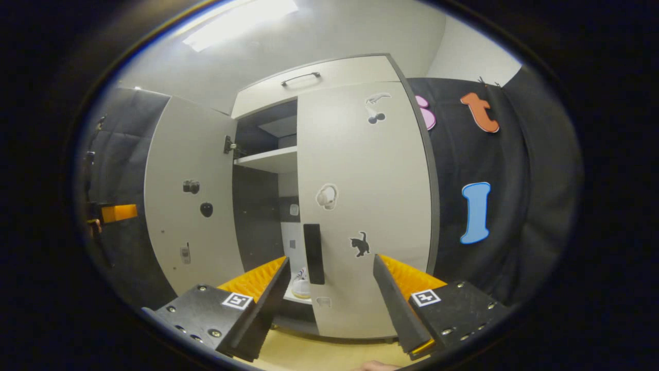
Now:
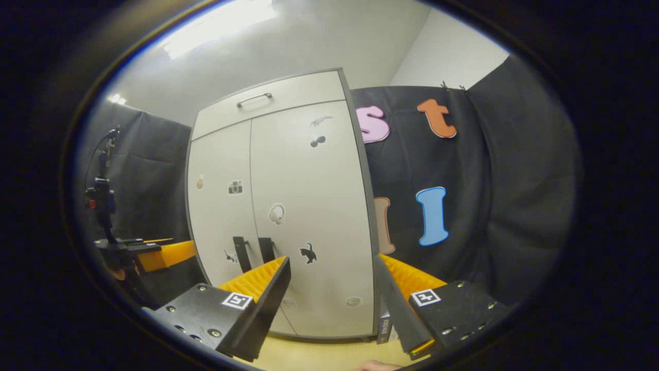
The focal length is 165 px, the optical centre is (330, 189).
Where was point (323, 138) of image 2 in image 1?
[382, 115]
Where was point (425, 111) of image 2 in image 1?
[468, 104]
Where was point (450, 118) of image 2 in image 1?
[492, 113]
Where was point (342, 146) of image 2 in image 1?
[401, 125]
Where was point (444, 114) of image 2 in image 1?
[486, 109]
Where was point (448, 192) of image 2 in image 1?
[492, 188]
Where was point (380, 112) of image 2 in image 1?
[424, 102]
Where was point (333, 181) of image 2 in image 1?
[394, 162]
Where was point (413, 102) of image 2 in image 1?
[456, 95]
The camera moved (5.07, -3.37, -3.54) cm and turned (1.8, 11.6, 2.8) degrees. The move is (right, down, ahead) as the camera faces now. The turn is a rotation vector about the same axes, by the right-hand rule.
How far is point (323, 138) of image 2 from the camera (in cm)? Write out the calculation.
In image 1: (382, 115)
Lens distortion: too large to triangulate
Depth by eye ≈ 36.3 cm
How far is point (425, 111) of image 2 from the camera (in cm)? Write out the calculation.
In image 1: (468, 104)
Lens distortion: too large to triangulate
Depth by eye ≈ 67.6 cm
